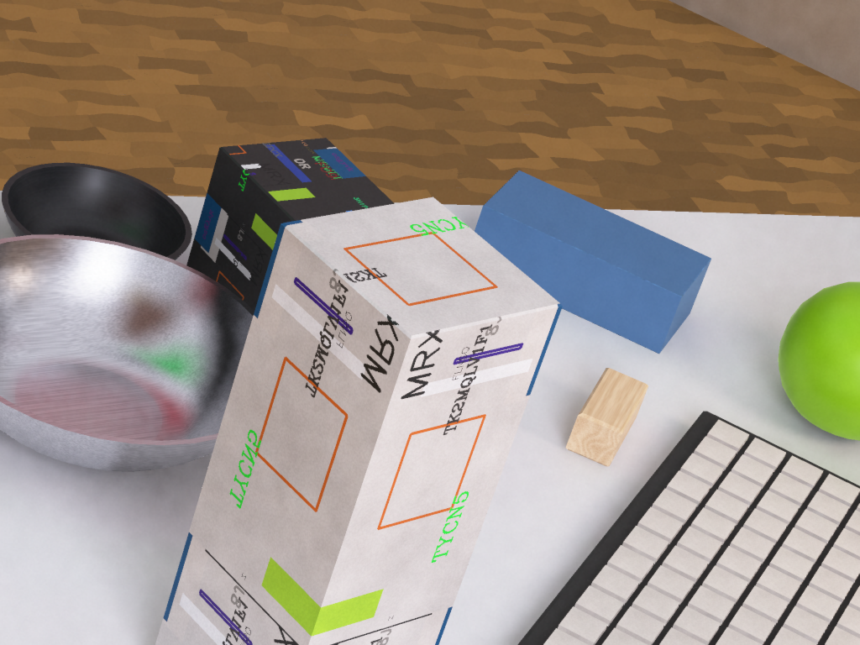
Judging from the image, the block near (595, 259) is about 12 cm long.
